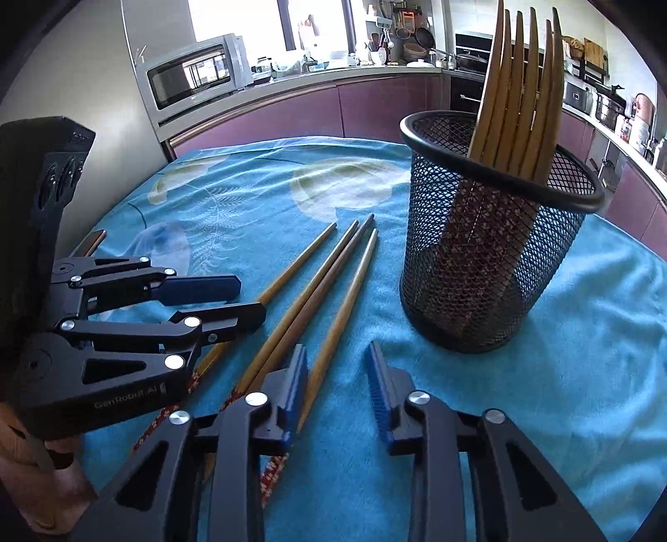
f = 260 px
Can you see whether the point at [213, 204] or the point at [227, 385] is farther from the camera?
The point at [213, 204].

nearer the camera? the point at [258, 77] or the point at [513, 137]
The point at [513, 137].

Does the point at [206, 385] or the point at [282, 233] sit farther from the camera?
The point at [282, 233].

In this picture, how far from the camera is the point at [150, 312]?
Around 167mm.

